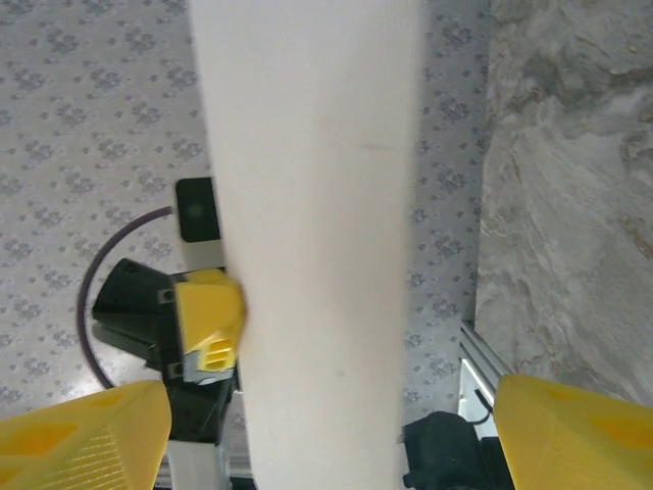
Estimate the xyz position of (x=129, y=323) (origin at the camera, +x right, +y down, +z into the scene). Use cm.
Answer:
(-15.0, 5.9, 29.9)

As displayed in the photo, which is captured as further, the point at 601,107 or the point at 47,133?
the point at 47,133

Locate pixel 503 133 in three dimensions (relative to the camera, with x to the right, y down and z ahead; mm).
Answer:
(237, -152, 535)

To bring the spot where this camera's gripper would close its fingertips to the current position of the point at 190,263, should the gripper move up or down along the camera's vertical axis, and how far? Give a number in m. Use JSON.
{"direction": "up", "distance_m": 0.024}

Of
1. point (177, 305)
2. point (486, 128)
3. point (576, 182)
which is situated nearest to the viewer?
point (177, 305)

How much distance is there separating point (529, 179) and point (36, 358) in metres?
0.893

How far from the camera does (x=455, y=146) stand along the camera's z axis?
66.8 centimetres

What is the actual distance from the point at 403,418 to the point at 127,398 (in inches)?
30.09

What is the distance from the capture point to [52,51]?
2.148ft

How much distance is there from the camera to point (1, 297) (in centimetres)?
73.0

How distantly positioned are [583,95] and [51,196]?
2.613 feet

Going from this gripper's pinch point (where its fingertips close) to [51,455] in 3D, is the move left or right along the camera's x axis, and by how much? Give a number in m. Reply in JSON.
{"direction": "left", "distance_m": 0.043}

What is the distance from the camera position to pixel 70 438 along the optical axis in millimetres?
66

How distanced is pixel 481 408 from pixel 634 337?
15.03 inches

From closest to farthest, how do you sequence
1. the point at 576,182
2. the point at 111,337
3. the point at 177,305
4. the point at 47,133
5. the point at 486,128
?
the point at 177,305, the point at 111,337, the point at 576,182, the point at 486,128, the point at 47,133

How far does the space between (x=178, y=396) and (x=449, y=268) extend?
0.517 metres

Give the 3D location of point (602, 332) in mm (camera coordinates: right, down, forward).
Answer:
(237, 75, 341)

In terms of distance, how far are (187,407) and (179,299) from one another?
184mm

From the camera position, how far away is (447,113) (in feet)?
2.160

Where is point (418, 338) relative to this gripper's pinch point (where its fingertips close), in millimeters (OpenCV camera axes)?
(166, 135, 639)

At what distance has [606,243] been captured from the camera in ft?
1.095

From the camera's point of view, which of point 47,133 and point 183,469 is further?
point 47,133

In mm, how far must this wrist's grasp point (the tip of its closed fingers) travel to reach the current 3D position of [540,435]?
43

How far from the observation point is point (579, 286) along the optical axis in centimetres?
37.3

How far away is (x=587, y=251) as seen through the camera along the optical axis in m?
0.360

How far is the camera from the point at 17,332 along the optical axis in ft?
2.437

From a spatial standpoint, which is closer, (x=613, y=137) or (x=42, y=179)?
(x=613, y=137)
